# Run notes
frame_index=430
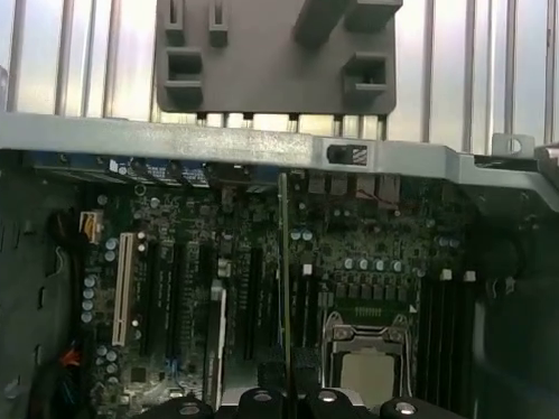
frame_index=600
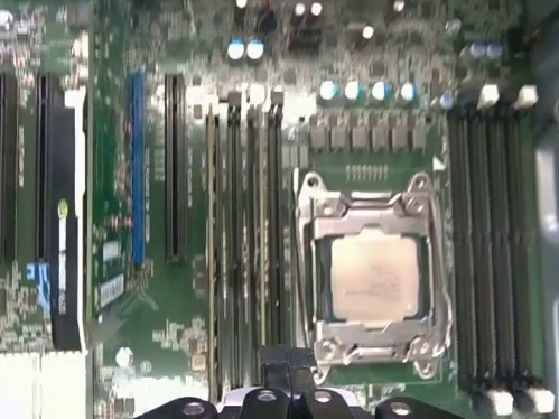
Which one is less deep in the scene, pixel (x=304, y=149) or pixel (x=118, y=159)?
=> pixel (x=118, y=159)
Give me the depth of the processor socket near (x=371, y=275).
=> Roughly 21.8 cm.
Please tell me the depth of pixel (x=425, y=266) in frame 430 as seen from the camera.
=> 37.7 cm from the camera.
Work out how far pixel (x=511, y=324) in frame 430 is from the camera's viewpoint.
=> About 34.2 cm.
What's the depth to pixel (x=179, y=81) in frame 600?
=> 21.3 cm from the camera.
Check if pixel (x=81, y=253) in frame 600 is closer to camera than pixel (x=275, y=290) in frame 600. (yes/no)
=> yes
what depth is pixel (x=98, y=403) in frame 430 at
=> It's about 34.2 cm away.
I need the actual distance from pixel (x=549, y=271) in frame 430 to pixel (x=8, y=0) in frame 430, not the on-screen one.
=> About 46.5 cm.
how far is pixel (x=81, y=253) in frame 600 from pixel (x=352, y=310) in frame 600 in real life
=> Just about 12.9 cm.
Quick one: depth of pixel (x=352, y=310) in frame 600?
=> Estimated at 21.7 cm.
